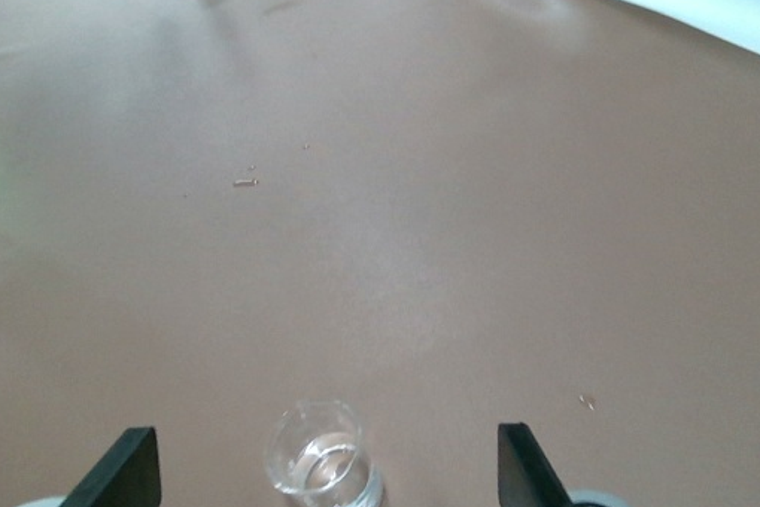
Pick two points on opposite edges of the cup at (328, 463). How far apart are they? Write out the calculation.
True size ~ 5.3 cm
Edge pixels: (296, 501), (361, 427)
Size in pixels = sqrt((361 - 296)**2 + (501 - 427)**2) = 98 px
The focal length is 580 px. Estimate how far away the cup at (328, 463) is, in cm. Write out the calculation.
Depth = focal length * true size / size in pixels = 580 * 5.3 / 98 = 31.4 cm
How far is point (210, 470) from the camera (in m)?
0.352
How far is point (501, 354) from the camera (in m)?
0.360
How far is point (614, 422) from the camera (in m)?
0.311
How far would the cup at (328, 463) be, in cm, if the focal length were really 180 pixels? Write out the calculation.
Depth = focal length * true size / size in pixels = 180 * 5.3 / 98 = 9.7 cm
